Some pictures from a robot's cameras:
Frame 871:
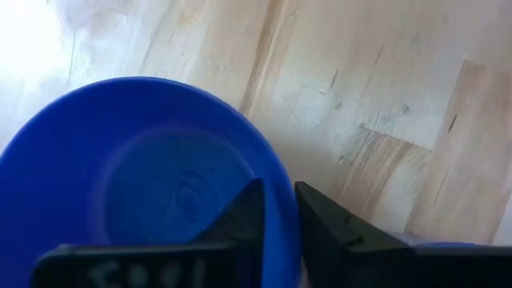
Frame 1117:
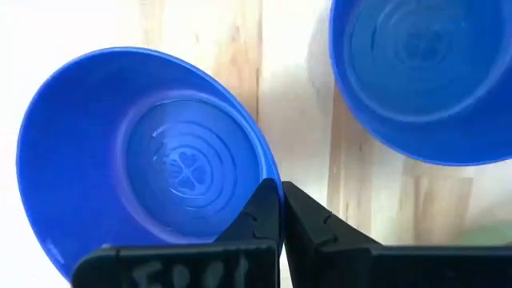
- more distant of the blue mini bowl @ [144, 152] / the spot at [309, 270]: The blue mini bowl @ [144, 152]
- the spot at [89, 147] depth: 13 cm
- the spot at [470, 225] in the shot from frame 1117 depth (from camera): 17 cm
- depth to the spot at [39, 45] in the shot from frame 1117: 17 cm
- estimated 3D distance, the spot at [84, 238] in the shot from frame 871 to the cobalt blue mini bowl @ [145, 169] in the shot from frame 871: 4 cm
